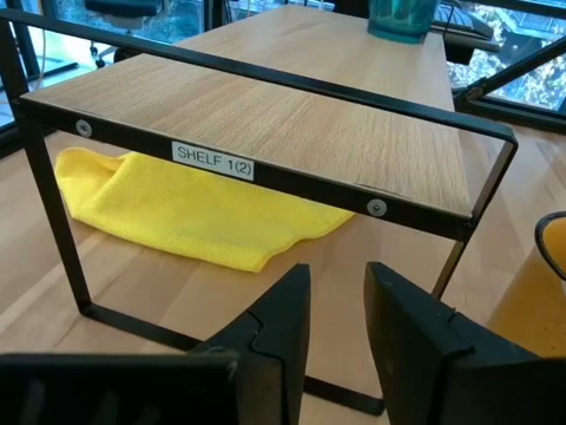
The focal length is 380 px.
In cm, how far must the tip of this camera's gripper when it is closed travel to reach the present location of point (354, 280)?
19.7

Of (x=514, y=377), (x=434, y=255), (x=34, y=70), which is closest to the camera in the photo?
(x=514, y=377)

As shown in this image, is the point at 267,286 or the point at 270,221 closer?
the point at 267,286

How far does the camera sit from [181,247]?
29.6cm

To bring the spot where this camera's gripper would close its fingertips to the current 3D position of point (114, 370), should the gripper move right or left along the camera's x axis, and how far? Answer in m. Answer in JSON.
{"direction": "left", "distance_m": 0.031}

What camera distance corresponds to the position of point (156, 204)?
32.1 centimetres

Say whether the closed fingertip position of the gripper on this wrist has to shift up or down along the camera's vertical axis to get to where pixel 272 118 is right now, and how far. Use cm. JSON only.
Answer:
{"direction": "up", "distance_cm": 6.3}

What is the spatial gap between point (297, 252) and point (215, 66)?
0.205m

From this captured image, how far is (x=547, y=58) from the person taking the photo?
59.1cm

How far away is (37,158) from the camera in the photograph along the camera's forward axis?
0.598 feet

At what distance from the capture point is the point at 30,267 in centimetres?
27.4

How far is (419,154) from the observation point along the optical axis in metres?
0.164

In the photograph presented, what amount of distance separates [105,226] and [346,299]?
0.195m

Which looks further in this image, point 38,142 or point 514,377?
point 38,142

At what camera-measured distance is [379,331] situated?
0.088 m

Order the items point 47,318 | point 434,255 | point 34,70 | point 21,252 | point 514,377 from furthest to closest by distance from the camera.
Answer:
1. point 34,70
2. point 434,255
3. point 21,252
4. point 47,318
5. point 514,377

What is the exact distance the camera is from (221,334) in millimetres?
66

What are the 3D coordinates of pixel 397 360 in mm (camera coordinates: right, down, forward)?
(23, 30, 76)

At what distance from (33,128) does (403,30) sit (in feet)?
1.092

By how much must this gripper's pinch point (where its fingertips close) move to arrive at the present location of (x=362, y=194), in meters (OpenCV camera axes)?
(0.013, -0.027, 0.030)

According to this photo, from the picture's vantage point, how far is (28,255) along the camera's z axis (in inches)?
11.15

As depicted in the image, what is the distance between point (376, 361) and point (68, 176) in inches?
13.81

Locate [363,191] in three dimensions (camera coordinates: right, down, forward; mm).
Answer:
(30, -7, 138)

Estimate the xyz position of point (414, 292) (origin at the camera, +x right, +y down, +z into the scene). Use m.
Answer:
(0.029, 0.018, 0.083)

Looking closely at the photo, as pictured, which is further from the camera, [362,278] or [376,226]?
[376,226]

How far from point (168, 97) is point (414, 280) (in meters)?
0.230

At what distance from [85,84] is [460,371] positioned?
196 millimetres
